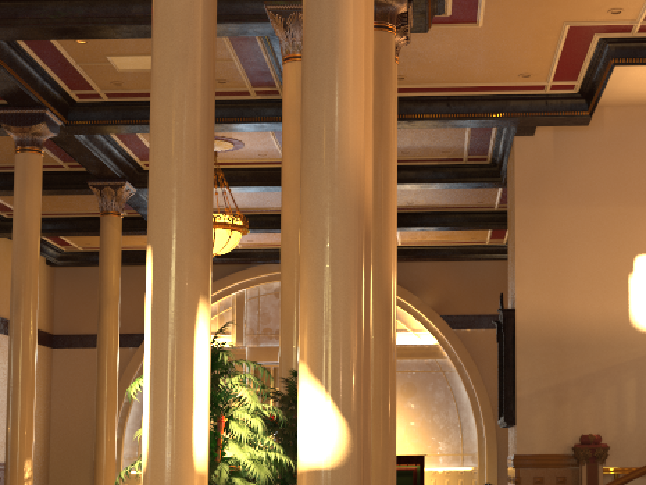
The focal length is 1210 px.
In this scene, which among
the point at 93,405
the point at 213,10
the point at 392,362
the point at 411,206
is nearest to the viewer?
the point at 213,10

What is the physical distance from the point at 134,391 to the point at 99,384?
13.1 meters

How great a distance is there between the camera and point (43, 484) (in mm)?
28067

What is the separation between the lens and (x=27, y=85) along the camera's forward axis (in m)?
15.5

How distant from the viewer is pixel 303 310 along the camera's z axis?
643 cm

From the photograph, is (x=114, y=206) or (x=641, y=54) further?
(x=114, y=206)

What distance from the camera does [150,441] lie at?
20.8 feet

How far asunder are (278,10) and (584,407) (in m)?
7.48

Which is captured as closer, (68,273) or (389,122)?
(389,122)

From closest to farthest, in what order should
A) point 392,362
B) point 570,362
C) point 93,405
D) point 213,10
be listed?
1. point 213,10
2. point 392,362
3. point 570,362
4. point 93,405

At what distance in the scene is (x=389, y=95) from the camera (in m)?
11.6

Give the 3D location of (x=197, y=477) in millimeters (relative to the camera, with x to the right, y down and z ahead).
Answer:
(-630, 1235, 6323)

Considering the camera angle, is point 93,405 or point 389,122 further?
point 93,405

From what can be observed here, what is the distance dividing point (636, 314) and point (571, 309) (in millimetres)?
926

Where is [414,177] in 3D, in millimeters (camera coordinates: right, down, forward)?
(1558, -1081, 20365)

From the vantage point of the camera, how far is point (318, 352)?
6318 millimetres

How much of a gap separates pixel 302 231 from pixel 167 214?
719 mm

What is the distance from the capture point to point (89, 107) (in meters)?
17.0

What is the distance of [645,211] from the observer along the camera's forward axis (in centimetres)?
1704

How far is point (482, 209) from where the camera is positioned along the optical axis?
23.8m

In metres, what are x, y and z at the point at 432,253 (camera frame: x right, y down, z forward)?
(2.57, 0.27, 27.77)

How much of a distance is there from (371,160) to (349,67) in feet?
3.21

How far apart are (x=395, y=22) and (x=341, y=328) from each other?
19.8 feet
